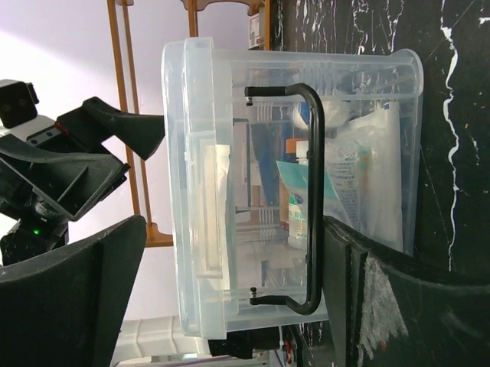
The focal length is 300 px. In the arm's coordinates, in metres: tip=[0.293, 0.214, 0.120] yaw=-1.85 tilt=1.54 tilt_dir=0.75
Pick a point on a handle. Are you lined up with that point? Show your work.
Handle: at (305, 91)
Spot straight below the gripper: (229, 220)
Error right in the image ≈ 0.006 m
Error up in the image ≈ 0.062 m
Image right, in the arm's axes = (cos(yaw), sin(yaw)) = (cos(-1.85), sin(-1.85)) = (-0.276, -0.961)
Image up, in the arm's axes = (-sin(yaw), cos(yaw)) = (0.961, -0.276)
Move = error right × image right + error up × image up = 0.006 × (-0.276, -0.961) + 0.062 × (0.961, -0.276) = (0.058, -0.023) m
Target = tip + move = (0.293, 0.214) + (0.058, -0.023) = (0.351, 0.191) m
Length of the move = √(0.058² + (-0.023)²) = 0.062 m
Lined up (within 0.02 m)? 0.062 ≥ 0.02, so no
